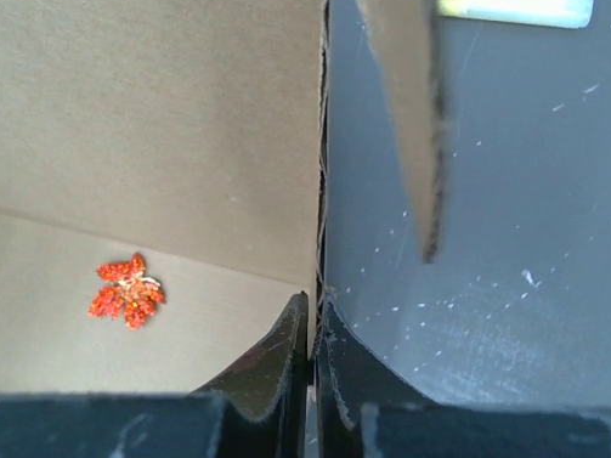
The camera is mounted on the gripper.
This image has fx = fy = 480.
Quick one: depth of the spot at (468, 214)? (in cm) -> The spot at (468, 214) sits about 28.9 centimeters away.
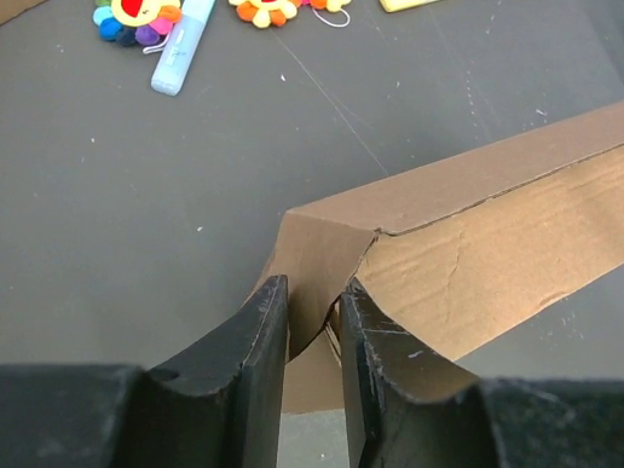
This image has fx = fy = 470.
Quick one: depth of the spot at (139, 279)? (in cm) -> The spot at (139, 279) sits about 33.3 centimeters away.
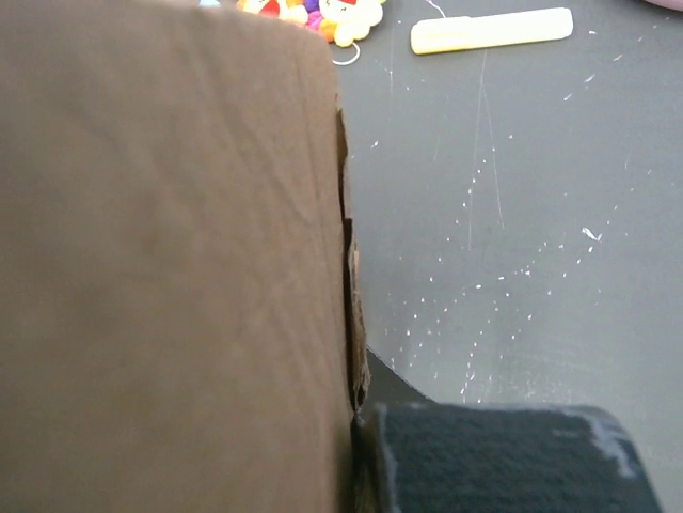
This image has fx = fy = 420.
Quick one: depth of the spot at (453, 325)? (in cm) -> The spot at (453, 325) sits about 27.1 centimeters away.
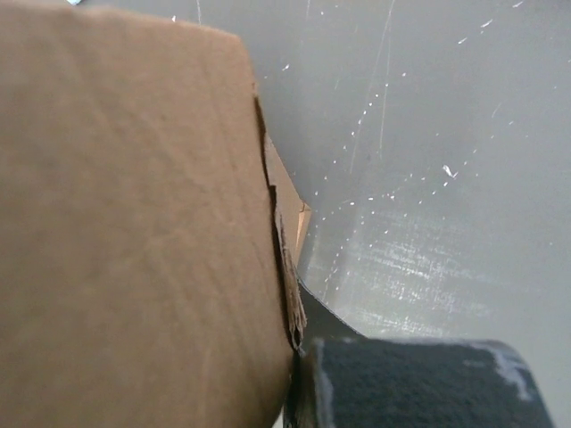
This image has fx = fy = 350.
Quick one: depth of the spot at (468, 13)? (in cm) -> The spot at (468, 13) sits about 28.1 centimeters away.
